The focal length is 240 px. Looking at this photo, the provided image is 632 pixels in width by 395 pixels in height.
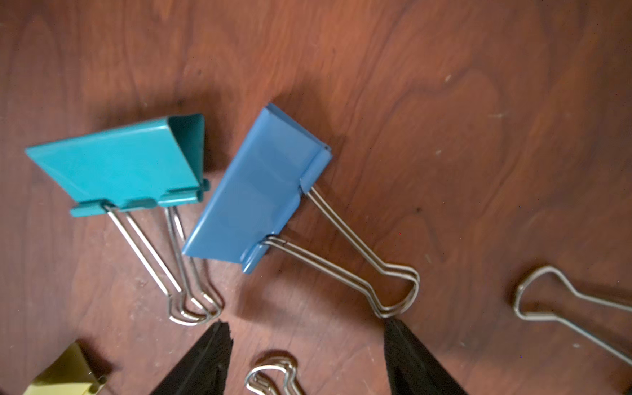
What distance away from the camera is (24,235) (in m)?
0.106

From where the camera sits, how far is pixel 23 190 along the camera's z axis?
0.327 feet

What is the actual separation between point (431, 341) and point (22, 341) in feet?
0.669

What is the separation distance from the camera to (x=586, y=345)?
90 millimetres

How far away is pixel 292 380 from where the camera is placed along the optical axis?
10.9cm

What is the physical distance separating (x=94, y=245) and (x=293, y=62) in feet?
0.363

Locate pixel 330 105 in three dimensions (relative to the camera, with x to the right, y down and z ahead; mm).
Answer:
(4, -28, 79)

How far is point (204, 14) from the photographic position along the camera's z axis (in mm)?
76

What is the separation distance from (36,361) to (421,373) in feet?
0.635

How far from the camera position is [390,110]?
0.077m

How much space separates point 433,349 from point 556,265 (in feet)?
0.168

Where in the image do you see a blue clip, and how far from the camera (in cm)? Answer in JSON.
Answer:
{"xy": [258, 188], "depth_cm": 7.4}

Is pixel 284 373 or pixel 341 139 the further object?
pixel 284 373

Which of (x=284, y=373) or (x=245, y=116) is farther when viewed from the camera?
(x=284, y=373)

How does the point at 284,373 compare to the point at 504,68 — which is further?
the point at 284,373

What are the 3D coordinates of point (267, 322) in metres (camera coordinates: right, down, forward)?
(-0.021, 0.050, 0.103)

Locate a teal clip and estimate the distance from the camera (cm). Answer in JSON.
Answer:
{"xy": [124, 162], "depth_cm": 7.4}

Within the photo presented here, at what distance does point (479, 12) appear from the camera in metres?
0.068

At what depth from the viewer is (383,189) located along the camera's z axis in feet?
0.275
